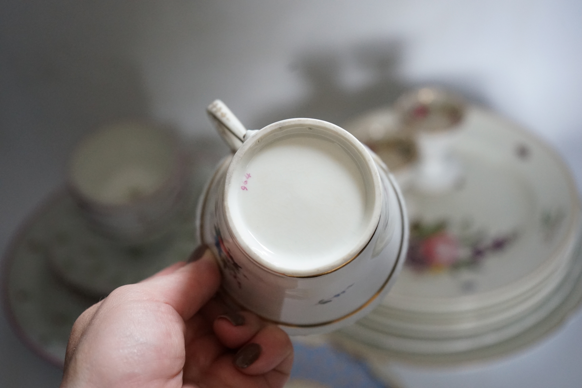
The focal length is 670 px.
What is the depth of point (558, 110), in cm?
52.6
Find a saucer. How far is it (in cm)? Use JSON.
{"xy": [105, 253], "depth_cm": 47.1}
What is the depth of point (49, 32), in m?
0.436
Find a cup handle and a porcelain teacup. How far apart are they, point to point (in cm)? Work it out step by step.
Cup handle: at (227, 124), depth ≈ 25.6 cm
Porcelain teacup: at (302, 222), depth ≈ 23.8 cm
Difference in the image plane ≈ 4.6 cm
Depth difference = 25.6 − 23.8 = 1.8 cm
Straight-line distance = √(difference in the image plane² + depth difference²) = √(4.6² + 1.8²) = 4.9 cm
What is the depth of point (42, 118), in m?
0.487
